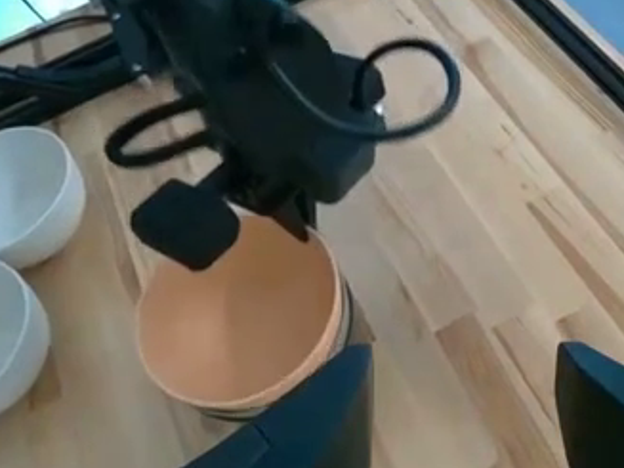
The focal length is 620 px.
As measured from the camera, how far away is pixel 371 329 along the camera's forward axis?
54.3 centimetres

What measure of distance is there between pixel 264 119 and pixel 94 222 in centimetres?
42.3

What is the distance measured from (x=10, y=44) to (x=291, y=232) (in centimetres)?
62.1

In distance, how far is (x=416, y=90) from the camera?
2.216ft

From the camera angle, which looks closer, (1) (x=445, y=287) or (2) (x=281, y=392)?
(2) (x=281, y=392)

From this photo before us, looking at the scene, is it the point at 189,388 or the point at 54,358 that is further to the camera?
the point at 54,358

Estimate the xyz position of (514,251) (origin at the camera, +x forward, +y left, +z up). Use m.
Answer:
(0.544, -0.184, -0.015)

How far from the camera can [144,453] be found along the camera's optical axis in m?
0.54

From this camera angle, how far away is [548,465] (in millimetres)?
446

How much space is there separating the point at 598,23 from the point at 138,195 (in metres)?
1.86

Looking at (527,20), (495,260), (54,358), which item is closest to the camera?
(495,260)

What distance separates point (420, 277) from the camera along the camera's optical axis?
0.56 meters

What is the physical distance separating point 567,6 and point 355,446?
704 mm

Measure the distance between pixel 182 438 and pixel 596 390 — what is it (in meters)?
0.51

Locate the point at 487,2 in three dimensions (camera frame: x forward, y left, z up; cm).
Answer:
(71.7, -20.7, 27.1)

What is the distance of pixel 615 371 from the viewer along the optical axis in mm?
85

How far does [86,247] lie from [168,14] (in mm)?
416

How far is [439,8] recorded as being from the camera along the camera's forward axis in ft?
2.40

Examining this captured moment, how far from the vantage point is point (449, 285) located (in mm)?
544

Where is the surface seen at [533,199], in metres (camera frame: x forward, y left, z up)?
(0.565, -0.209, 0.033)

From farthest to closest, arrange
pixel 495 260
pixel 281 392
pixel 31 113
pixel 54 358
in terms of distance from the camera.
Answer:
pixel 31 113 → pixel 54 358 → pixel 495 260 → pixel 281 392

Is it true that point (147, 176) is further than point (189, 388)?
Yes

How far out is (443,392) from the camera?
0.50 meters
